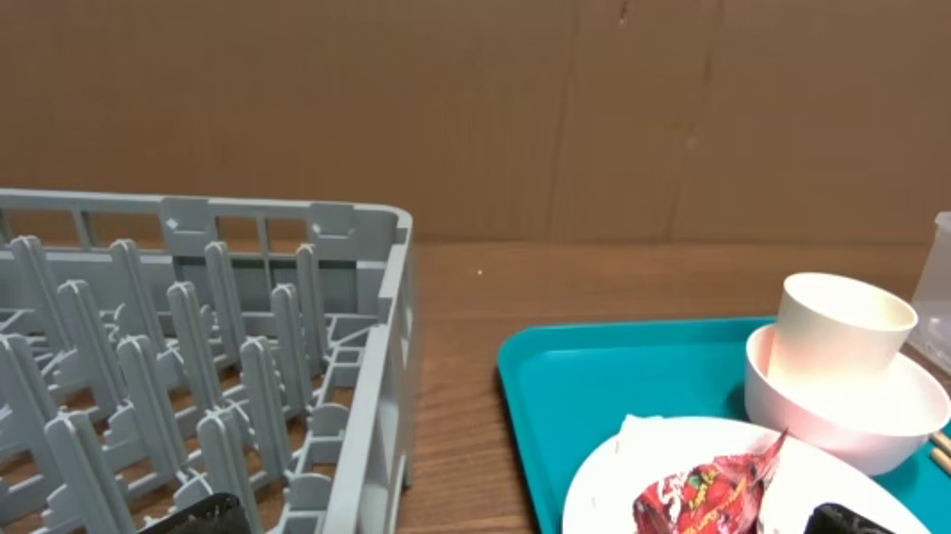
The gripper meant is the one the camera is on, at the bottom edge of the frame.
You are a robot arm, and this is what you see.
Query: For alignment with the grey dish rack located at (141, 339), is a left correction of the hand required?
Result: Yes.
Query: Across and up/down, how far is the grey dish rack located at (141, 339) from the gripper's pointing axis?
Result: 0.172 m left, then 0.047 m down.
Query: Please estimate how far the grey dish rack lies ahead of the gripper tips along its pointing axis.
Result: Approximately 0.156 m.
